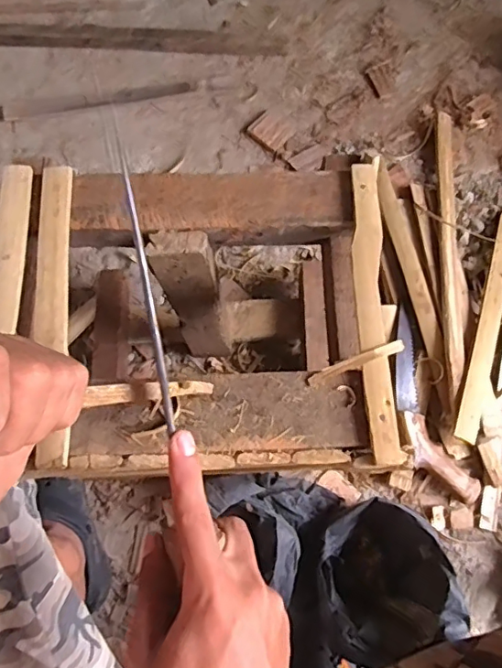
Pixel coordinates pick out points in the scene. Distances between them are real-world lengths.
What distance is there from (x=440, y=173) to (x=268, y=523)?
587 mm

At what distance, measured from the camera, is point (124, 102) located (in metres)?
0.898

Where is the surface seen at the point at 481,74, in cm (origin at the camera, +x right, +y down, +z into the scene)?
(39.5, -44.6, 90.5)

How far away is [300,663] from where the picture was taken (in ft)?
2.145

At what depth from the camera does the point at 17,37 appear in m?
0.921

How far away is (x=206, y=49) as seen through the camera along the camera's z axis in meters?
0.917

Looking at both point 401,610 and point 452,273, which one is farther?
point 452,273

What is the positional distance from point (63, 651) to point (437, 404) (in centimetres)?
56.3

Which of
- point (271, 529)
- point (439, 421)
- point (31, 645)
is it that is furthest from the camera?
point (439, 421)

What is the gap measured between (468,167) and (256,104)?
36.5 cm

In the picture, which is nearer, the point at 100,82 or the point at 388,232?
the point at 388,232

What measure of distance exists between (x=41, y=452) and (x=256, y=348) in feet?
1.490

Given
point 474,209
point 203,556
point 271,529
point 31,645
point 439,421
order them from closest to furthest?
1. point 203,556
2. point 31,645
3. point 271,529
4. point 439,421
5. point 474,209

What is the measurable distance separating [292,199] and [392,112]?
0.533m

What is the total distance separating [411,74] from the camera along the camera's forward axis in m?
0.913

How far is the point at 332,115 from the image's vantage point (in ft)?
2.921

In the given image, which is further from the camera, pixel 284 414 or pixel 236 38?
pixel 236 38

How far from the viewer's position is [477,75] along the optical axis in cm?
90.3

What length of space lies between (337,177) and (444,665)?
41.6 centimetres

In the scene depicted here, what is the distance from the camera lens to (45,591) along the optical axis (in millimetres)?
423

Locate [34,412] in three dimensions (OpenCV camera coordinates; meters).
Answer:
(-0.084, 0.030, 0.204)

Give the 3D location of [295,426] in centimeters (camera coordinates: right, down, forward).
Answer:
(3.5, 7.2, 41.1)

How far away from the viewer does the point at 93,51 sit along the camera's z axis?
0.919 meters
